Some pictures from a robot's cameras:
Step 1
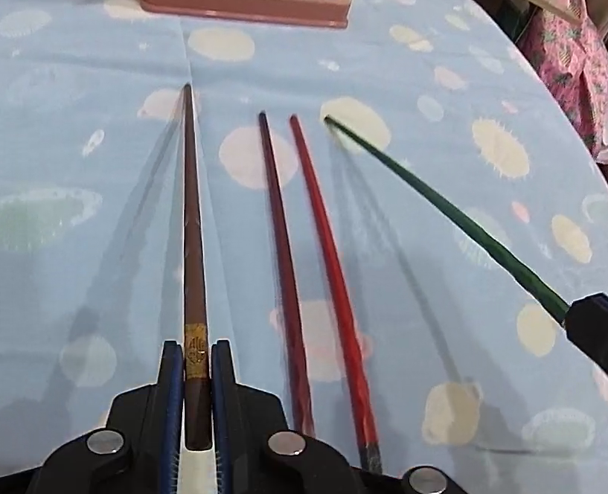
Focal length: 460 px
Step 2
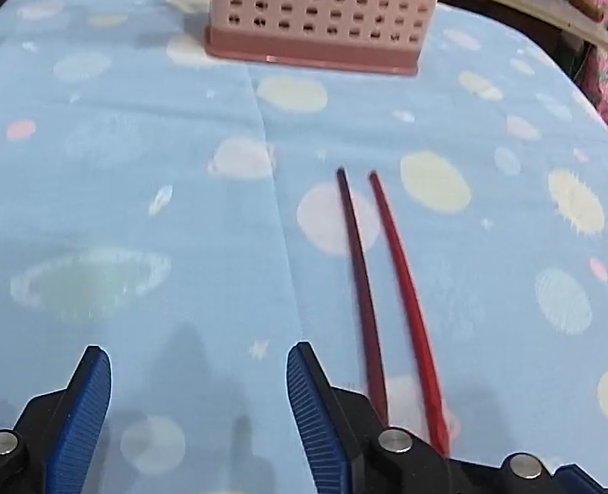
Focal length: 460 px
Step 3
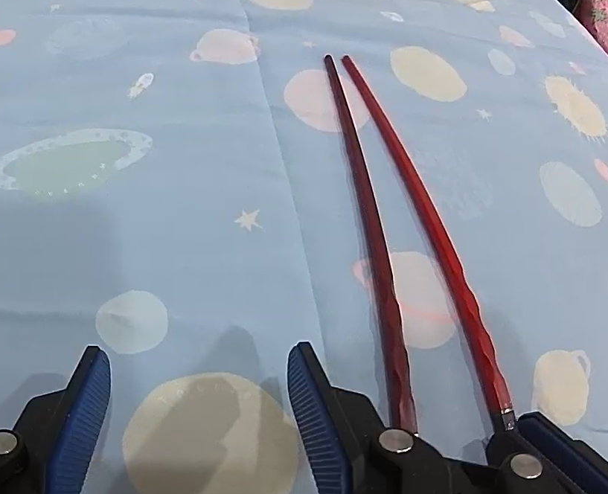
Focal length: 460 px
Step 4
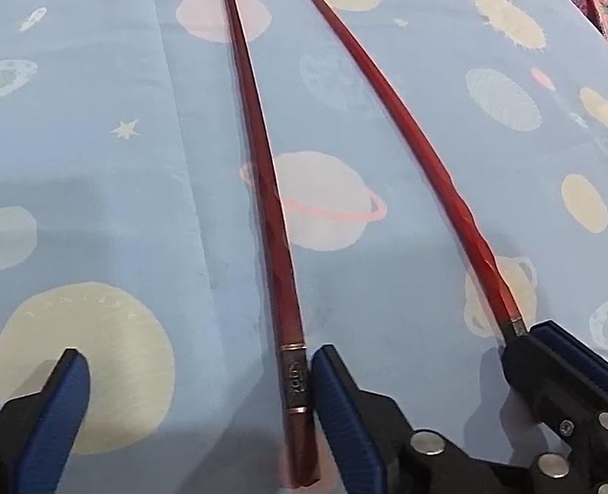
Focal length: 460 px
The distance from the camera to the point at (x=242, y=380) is 4.9 inches.
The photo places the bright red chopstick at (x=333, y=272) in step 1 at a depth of 9.3 inches.
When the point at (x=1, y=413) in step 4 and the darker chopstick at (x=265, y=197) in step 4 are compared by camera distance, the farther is the darker chopstick at (x=265, y=197) in step 4.
